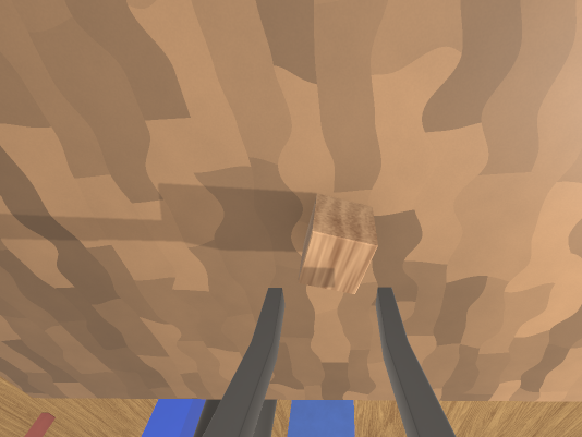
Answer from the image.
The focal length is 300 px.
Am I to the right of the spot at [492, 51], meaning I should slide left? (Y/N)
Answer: N
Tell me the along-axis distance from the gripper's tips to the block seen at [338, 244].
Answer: 0.4 in from the fingertips.
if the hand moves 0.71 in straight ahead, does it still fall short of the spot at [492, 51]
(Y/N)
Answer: Y
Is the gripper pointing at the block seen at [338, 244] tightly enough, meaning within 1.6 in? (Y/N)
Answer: Y
